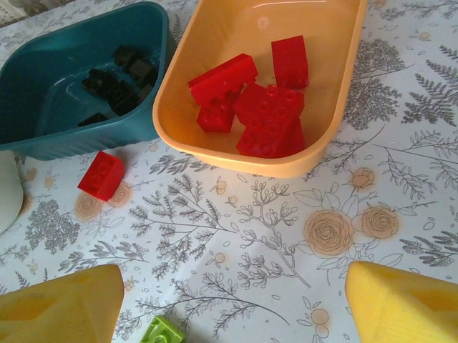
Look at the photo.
Depth estimate for the dark teal tray at (45, 101), please. (in m)
Somewhere near 0.400 meters.

Up or down in my own frame, to aim at the orange tray at (225, 28)?
Camera frame says up.

I'm aiming for the dark teal tray at (45, 101): left or right from here?
That's left.

How far do I need to slide sideways to line up with the orange tray at (225, 28) in m?
Best guess: 0.006 meters to the left.

What's the forward offset of the orange tray at (225, 28) from the fingertips along the tool axis in m?
0.299 meters along the approach axis.

